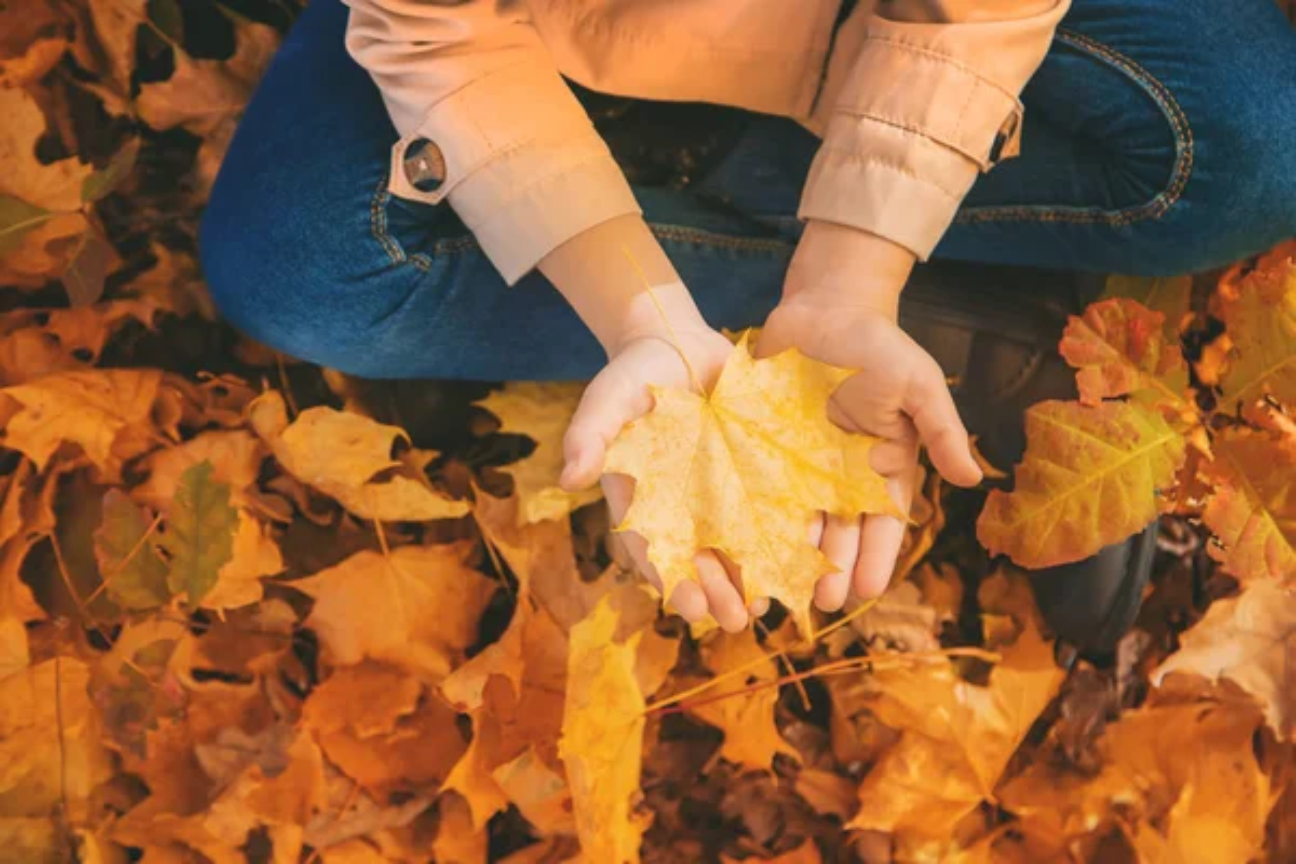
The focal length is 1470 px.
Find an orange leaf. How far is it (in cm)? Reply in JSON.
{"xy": [1081, 482], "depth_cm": 71.0}
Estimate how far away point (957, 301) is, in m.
0.881
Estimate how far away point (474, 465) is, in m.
0.954
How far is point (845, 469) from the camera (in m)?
0.684
